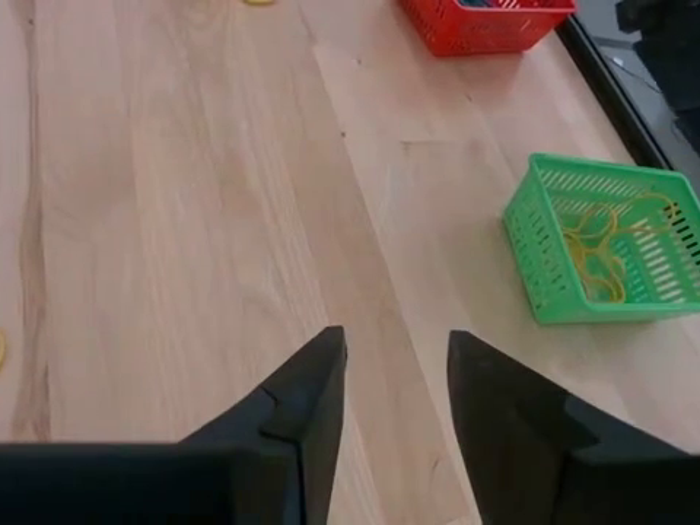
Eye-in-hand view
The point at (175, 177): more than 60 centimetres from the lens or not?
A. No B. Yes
A.
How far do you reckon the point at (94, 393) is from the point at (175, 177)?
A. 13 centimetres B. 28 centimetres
A.
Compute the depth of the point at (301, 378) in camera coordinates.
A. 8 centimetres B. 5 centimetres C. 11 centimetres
A.
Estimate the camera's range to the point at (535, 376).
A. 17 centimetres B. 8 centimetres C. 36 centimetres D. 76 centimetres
B.
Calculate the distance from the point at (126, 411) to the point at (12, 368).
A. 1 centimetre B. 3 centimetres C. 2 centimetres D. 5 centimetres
D.
